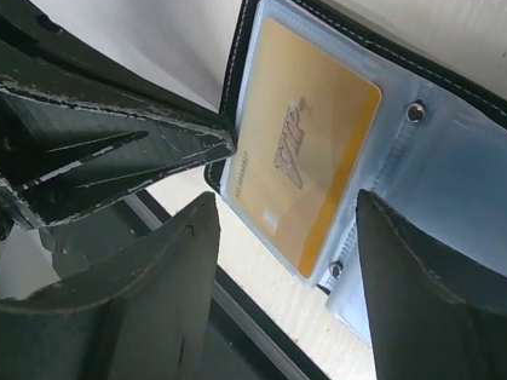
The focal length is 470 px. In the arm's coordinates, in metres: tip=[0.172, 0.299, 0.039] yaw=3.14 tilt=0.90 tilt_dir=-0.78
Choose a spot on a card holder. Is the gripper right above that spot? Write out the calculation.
Card holder: at (480, 174)
Spot straight below the gripper: (325, 184)
Error right in the picture ≈ 0.051 m
Error up in the picture ≈ 0.015 m
Picture right, in the arm's axes = (cos(yaw), sin(yaw)) = (cos(3.14), sin(3.14)) = (-1.000, 0.002)
Picture up, in the arm's axes = (-sin(yaw), cos(yaw)) = (-0.002, -1.000)
Move = error right · picture right + error up · picture up = 0.051 · (-1.000, 0.002) + 0.015 · (-0.002, -1.000) = (-0.051, -0.015) m
Goal = tip + move = (0.172, 0.299) + (-0.051, -0.015) = (0.121, 0.284) m
Length of the move = √((-0.051)² + (-0.015)²) = 0.053 m
Lined up (within 0.02 m)? 0.053 ≥ 0.02, so no
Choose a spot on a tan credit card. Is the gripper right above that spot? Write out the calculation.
Tan credit card: at (309, 108)
Spot straight below the gripper: (325, 184)
Error right in the picture ≈ -0.007 m
Error up in the picture ≈ 0.025 m
Picture right, in the arm's axes = (cos(yaw), sin(yaw)) = (cos(3.14), sin(3.14)) = (-1.000, 0.002)
Picture up, in the arm's axes = (-sin(yaw), cos(yaw)) = (-0.002, -1.000)
Move = error right · picture right + error up · picture up = -0.007 · (-1.000, 0.002) + 0.025 · (-0.002, -1.000) = (0.007, -0.025) m
Goal = tip + move = (0.172, 0.299) + (0.007, -0.025) = (0.179, 0.274) m
Length of the move = √(0.007² + (-0.025)²) = 0.026 m
Lined up (within 0.02 m)? 0.026 ≥ 0.02, so no
